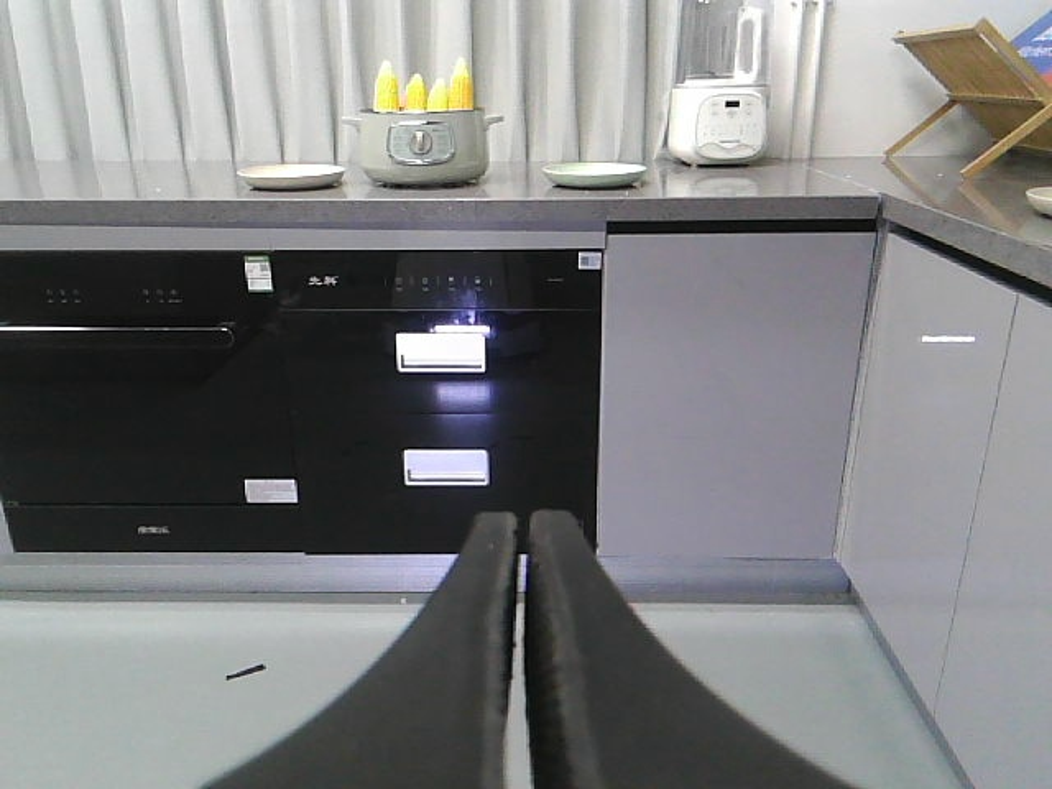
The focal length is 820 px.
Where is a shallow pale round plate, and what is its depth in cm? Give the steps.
Location: (291, 175)
Edges: (244, 179), (342, 175)
Apparent size = √((342 − 244)² + (179 − 175)²) = 98 px
Physical size ≈ 17.4 cm
Distance = focal length × physical size / apparent size = 820 × 17.4 / 98 = 145.6 cm
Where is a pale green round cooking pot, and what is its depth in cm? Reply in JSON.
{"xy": [423, 152], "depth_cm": 145.4}
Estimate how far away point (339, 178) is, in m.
1.656
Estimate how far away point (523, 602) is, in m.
0.081
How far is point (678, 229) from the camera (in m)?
1.398
